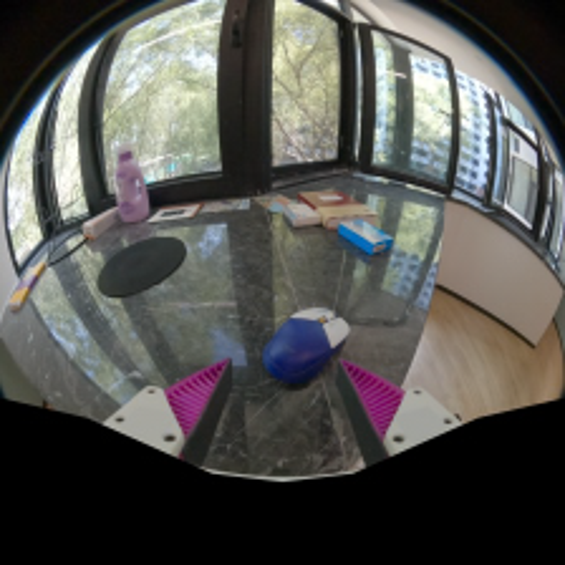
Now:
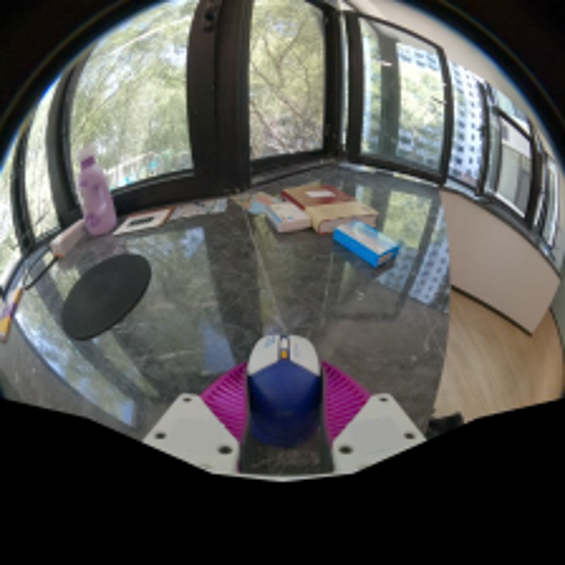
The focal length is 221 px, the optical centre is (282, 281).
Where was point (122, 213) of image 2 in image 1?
[154, 205]
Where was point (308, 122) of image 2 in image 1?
[327, 132]
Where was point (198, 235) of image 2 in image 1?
[225, 226]
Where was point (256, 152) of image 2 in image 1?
[275, 159]
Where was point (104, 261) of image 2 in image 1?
[140, 241]
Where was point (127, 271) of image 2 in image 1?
[164, 249]
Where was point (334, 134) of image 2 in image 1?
[348, 145]
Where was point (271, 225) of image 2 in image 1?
[287, 222]
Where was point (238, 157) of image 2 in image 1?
[261, 163]
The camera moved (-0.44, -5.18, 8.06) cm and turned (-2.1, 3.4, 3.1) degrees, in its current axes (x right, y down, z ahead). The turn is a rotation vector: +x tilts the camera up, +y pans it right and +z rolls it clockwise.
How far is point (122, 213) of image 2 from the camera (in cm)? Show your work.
Match in image 1: (154, 205)
Lens distortion: too large to triangulate
Depth by eye ≈ 54.0 cm
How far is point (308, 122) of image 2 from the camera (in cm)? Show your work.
Match in image 1: (327, 132)
Lens distortion: too large to triangulate
Depth by eye ≈ 80.4 cm
